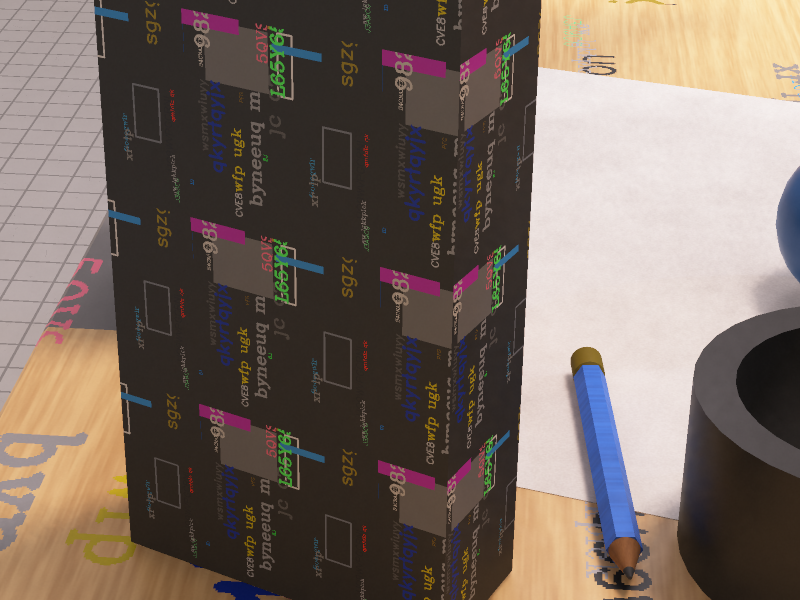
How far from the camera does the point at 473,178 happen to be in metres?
0.385

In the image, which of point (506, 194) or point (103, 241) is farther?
point (103, 241)

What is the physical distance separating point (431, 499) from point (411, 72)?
10.4cm

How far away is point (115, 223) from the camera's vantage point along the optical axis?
43.1cm

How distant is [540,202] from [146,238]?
26.7 cm

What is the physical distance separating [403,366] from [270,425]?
0.147 feet

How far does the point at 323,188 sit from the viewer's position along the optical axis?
39.6 cm

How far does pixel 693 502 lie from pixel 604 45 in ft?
1.310

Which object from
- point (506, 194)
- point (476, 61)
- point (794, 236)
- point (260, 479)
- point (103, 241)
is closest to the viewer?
point (476, 61)

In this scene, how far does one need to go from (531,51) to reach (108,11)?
9.5 centimetres

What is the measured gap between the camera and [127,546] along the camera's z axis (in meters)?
0.475

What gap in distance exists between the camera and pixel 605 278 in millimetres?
615

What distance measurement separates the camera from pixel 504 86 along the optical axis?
388mm

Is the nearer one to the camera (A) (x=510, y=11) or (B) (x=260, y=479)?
(A) (x=510, y=11)

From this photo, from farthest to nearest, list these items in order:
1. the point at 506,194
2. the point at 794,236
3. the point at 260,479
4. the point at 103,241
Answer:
1. the point at 103,241
2. the point at 794,236
3. the point at 260,479
4. the point at 506,194

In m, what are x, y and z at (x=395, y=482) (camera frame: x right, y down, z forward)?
(-0.001, 0.043, 0.421)

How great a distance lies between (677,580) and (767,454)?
0.173 ft

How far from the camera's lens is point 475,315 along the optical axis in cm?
40.4

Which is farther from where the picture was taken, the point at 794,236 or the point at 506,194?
the point at 794,236

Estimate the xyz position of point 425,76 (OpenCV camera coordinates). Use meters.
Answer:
(0.005, -0.046, 0.371)

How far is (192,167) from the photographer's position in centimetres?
41.2

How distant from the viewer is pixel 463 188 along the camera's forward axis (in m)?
0.382

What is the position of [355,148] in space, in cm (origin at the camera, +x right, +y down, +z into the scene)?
(-1.0, -3.3, 38.7)
